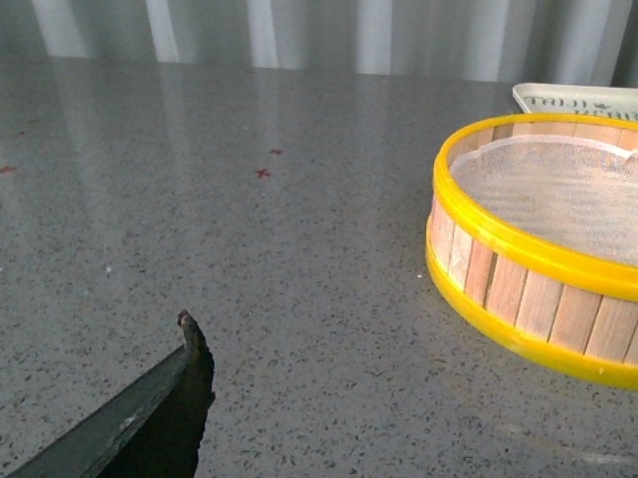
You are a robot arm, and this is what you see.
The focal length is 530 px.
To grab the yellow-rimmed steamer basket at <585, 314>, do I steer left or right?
Right
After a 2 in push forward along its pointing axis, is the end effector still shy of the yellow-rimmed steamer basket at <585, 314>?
Yes
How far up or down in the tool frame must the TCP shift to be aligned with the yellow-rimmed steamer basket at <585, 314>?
Down: 3.2 in
